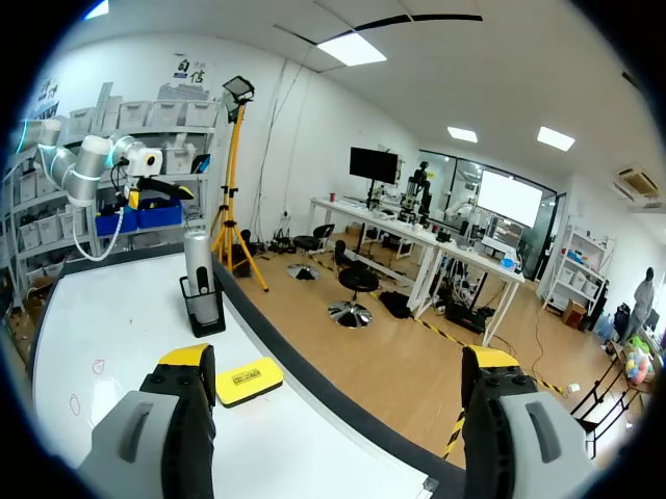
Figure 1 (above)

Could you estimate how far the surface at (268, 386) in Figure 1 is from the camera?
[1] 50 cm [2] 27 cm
[2]
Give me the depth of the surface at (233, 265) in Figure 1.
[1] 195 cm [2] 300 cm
[1]
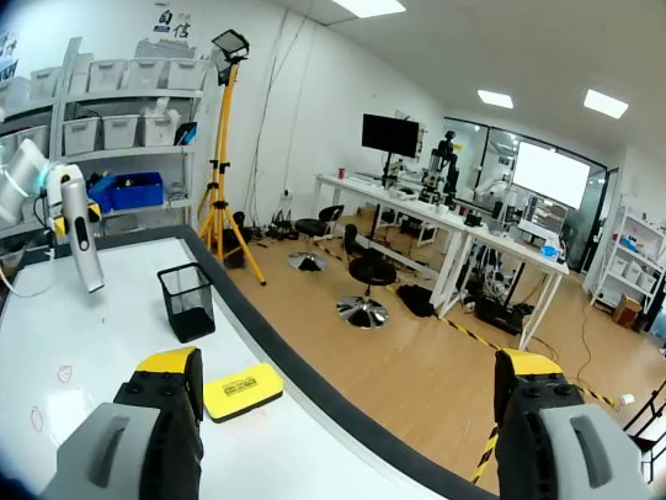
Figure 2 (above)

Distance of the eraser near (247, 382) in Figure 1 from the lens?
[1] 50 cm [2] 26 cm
[2]
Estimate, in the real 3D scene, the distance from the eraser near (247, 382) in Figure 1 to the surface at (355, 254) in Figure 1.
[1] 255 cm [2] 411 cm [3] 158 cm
[1]
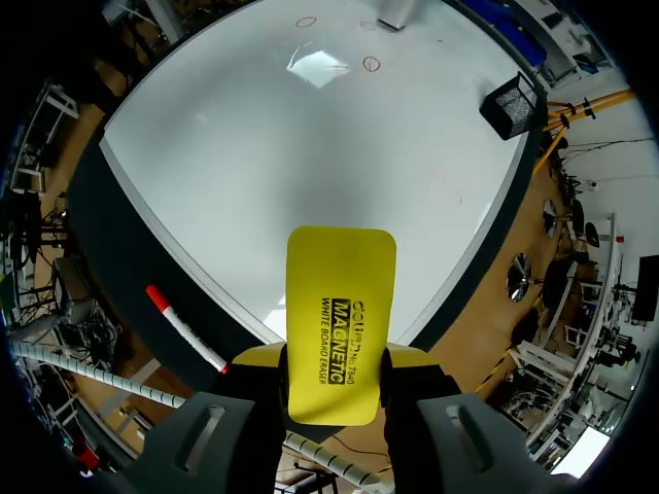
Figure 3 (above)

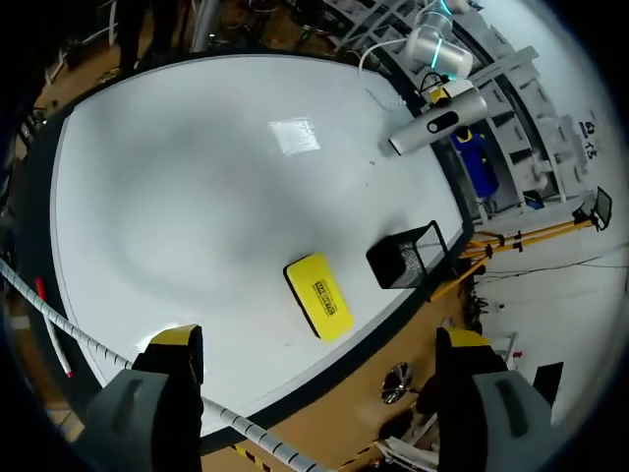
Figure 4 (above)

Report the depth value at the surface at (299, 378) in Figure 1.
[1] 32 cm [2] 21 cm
[1]
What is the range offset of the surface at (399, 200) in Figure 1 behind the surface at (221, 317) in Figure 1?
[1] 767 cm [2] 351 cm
[2]
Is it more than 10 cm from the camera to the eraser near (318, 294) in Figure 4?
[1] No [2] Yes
[2]
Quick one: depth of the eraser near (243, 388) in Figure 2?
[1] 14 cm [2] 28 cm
[2]
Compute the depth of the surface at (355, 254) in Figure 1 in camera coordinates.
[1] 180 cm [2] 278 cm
[2]
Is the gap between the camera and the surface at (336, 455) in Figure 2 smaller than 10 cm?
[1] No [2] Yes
[1]
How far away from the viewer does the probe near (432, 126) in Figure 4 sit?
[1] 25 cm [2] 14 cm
[1]
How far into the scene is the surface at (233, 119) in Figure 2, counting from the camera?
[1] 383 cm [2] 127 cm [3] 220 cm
[3]
